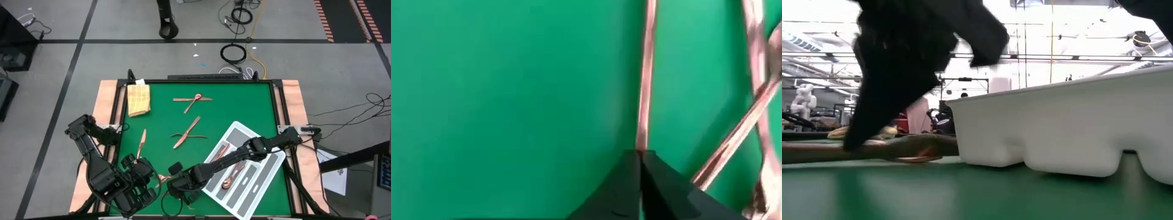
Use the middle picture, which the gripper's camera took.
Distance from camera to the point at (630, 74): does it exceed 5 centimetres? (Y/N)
Y
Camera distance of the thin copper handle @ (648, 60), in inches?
4.4
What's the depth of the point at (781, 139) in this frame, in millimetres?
119
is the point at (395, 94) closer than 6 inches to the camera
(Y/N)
Y
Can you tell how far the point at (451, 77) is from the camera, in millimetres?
103
